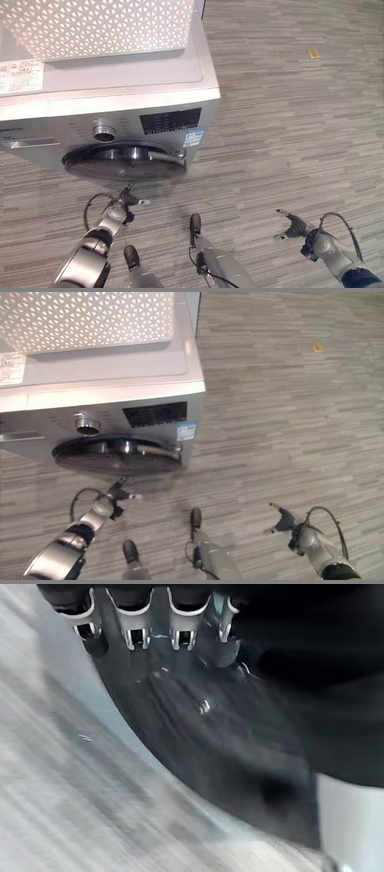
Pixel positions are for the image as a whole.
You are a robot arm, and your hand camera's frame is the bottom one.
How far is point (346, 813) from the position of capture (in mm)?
96

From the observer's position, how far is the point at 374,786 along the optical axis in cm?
8.7

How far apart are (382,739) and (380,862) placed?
0.049 m

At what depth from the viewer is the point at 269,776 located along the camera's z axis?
0.849ft

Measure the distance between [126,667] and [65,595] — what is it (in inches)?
5.95

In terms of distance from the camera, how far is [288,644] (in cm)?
7.1

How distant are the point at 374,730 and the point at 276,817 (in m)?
0.206

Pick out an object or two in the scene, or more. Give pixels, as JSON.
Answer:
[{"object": "dark glass", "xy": [189, 727]}]

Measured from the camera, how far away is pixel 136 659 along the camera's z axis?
9.75 inches

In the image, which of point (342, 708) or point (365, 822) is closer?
point (342, 708)

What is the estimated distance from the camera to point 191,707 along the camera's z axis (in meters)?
0.319

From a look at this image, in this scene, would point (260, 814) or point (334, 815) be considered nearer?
point (334, 815)

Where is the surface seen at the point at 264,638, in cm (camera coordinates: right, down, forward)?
(1.7, -2.2, 7.2)

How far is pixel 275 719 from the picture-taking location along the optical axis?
0.807 feet

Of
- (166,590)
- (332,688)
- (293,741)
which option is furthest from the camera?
(293,741)

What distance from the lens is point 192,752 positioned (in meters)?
0.301

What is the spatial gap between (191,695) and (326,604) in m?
0.256

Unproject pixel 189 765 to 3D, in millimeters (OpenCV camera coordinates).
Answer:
(-3, 39, 304)
